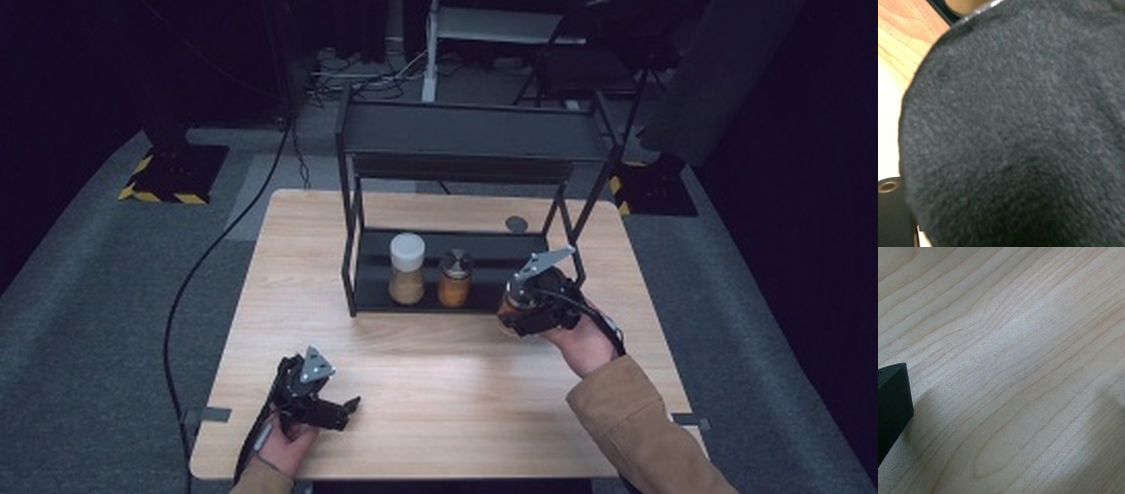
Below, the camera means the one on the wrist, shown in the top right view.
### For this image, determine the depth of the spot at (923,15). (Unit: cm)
28.3

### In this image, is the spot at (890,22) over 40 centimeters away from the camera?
No.

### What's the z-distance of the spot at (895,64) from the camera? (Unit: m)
0.259

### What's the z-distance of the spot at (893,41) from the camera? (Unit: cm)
26.9

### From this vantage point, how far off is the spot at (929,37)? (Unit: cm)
27.4

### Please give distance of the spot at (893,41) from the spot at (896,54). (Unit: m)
0.018

